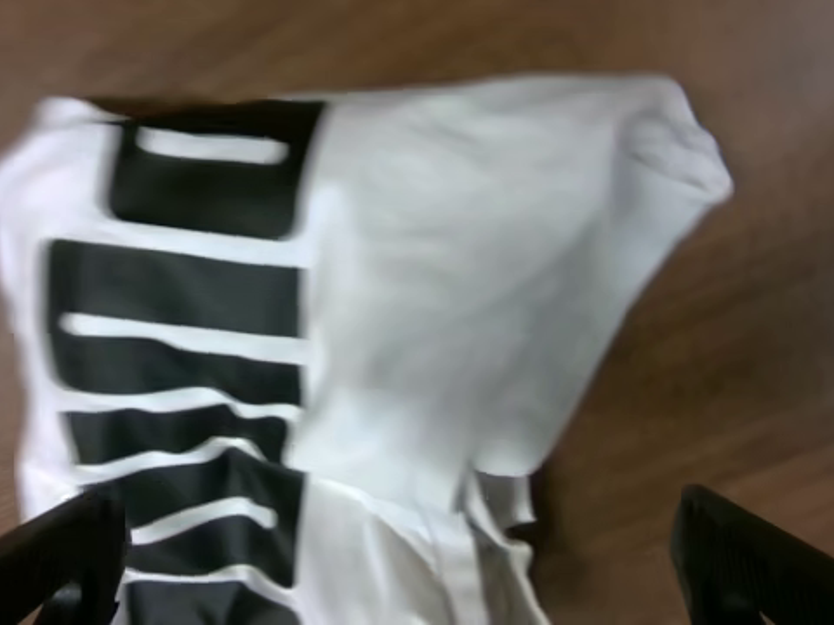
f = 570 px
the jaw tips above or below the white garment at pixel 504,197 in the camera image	Below.
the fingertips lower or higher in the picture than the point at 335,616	Higher.
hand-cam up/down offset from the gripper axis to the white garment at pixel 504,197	2.7 cm up.
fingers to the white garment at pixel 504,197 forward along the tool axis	10.5 cm.
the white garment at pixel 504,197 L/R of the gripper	Right.
